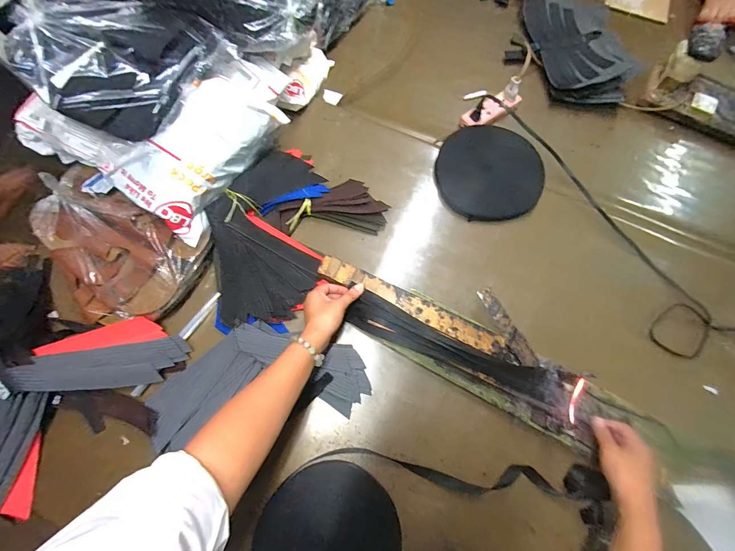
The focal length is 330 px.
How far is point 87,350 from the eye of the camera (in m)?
0.49

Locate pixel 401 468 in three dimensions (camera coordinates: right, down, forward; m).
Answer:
(0.051, 0.297, 0.501)

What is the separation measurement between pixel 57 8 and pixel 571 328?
0.95 m

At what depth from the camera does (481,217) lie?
2.105 feet

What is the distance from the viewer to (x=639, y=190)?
737 millimetres

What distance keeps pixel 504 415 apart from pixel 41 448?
70.4 centimetres

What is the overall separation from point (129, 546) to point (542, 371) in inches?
19.86

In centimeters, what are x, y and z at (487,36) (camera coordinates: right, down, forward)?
(30.3, -60.4, 82.3)

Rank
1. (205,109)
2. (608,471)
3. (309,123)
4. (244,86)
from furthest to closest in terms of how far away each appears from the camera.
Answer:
(309,123) → (244,86) → (205,109) → (608,471)

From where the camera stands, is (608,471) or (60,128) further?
(60,128)

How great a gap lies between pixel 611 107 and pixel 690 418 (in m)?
0.65

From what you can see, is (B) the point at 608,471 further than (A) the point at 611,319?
No

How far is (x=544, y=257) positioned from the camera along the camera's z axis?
58.9 cm

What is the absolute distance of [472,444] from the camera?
19.91 inches

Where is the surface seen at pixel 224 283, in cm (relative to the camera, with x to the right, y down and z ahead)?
(-24.4, 1.4, 55.3)

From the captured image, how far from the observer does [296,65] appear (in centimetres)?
68.5

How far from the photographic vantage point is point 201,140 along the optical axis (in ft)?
1.57

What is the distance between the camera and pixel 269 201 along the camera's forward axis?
0.58 meters

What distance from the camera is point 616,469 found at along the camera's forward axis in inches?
16.56

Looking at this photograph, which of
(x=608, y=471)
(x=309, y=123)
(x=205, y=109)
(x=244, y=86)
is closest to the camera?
(x=608, y=471)

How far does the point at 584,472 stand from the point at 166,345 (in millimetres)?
669

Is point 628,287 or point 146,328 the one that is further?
point 628,287

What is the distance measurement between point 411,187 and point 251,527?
61.2 cm
